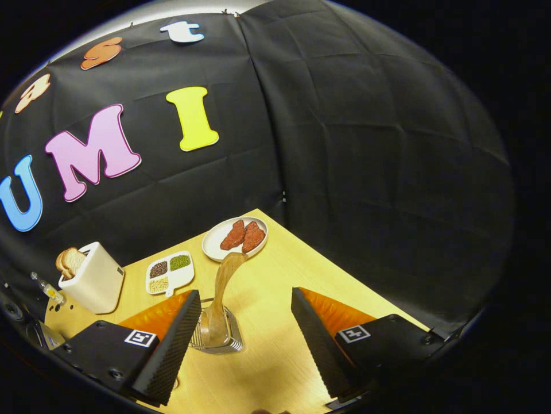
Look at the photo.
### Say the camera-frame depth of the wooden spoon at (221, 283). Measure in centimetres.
It's roughly 21.1 centimetres from the lens.

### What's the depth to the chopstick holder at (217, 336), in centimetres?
The camera is 18.6 centimetres from the chopstick holder at (217, 336).

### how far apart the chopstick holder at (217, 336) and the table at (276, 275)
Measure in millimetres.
Around 208 millimetres, point to point.

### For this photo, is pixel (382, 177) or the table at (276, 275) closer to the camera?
The table at (276, 275) is closest.

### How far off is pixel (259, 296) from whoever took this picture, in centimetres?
It's about 32.9 centimetres away.

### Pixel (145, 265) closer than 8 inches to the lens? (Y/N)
N.

